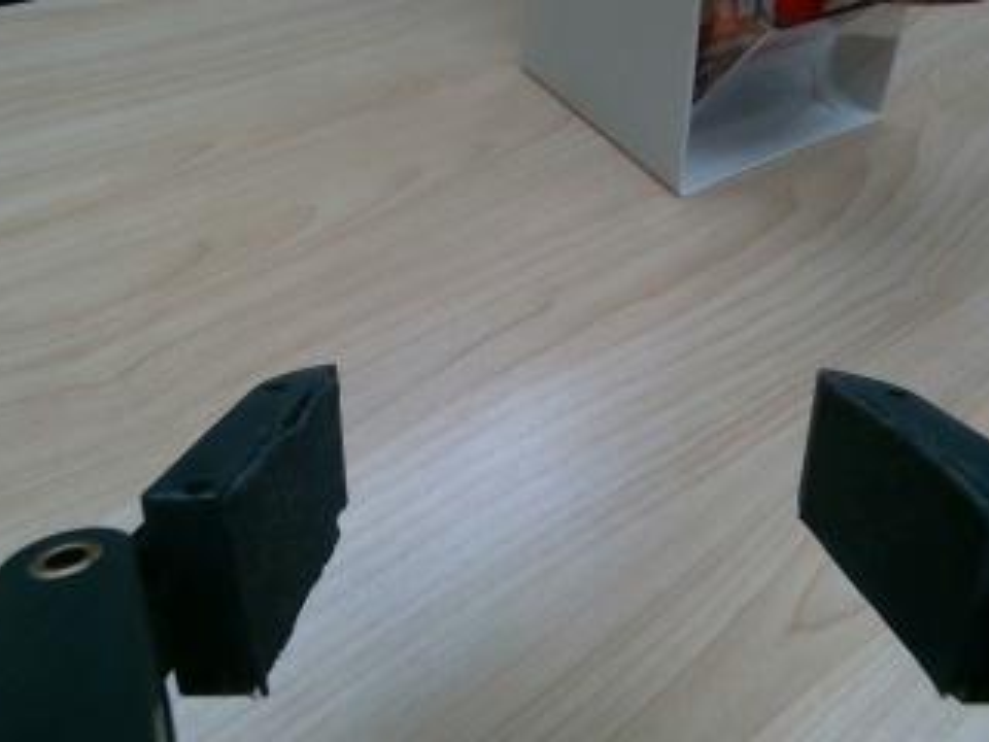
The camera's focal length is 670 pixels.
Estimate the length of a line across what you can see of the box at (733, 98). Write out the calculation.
Actual span ≈ 16.3 cm
Edges: (560, 98), (882, 98)
Apparent span = 882 - 560 = 322 px
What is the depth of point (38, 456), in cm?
19.3
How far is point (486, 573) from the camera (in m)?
0.18
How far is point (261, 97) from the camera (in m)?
0.32
